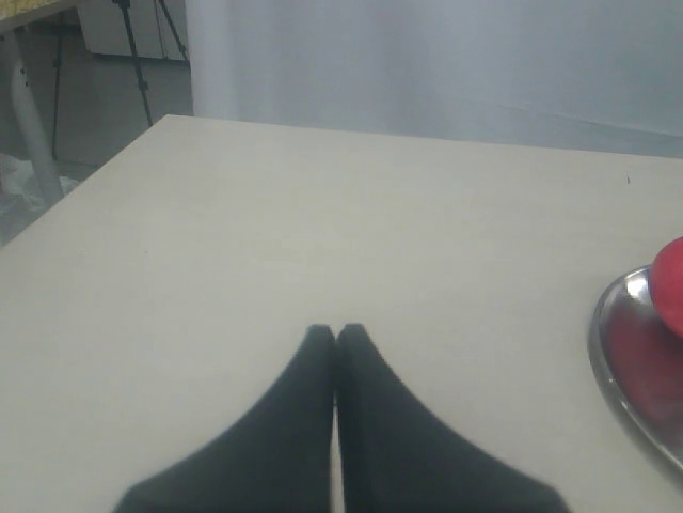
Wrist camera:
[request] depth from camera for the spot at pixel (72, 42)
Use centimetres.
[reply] Maybe 345.1 centimetres.
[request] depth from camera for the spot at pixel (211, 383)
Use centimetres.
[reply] Maybe 33.6 centimetres.
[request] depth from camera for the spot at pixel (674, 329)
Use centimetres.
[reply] Maybe 34.4 centimetres.
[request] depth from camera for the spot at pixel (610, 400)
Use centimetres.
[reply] Maybe 32.1 centimetres.
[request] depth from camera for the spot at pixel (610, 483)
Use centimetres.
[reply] Maybe 28.1 centimetres.
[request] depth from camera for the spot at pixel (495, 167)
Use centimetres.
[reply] Maybe 59.5 centimetres.
